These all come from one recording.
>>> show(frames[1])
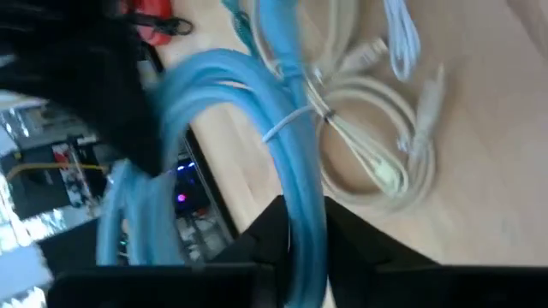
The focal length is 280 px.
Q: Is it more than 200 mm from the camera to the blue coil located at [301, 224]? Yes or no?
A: no
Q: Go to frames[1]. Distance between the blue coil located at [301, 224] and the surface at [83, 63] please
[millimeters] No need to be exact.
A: 120
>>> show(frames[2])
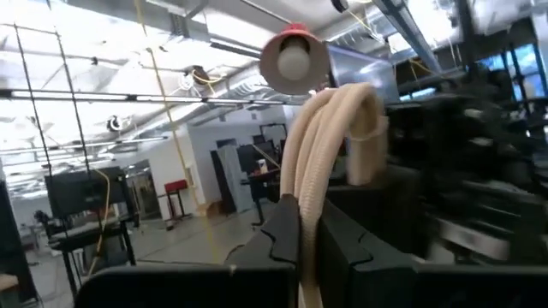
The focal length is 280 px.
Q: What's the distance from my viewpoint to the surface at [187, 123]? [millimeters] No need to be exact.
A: 5509
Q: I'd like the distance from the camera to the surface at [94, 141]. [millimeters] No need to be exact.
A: 4760
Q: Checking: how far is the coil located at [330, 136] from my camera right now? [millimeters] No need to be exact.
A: 90
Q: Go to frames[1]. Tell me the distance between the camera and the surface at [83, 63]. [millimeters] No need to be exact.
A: 124
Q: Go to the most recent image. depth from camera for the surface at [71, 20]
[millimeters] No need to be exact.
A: 3062
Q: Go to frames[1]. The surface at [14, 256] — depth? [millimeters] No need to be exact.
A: 2607
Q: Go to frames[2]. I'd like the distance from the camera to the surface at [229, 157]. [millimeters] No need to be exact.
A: 5283
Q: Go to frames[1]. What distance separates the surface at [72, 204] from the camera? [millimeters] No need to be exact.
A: 2491
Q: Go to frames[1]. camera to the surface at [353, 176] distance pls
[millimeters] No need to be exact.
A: 282
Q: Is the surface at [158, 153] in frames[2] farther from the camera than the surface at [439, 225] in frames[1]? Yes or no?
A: yes
